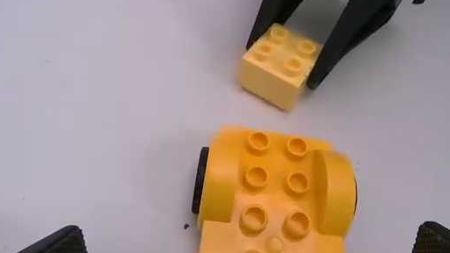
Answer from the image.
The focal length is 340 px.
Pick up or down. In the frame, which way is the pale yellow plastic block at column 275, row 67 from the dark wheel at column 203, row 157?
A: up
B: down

A

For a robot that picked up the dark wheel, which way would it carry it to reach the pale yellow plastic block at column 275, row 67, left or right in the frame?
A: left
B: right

B

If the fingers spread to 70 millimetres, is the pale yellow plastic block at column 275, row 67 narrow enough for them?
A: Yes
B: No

A

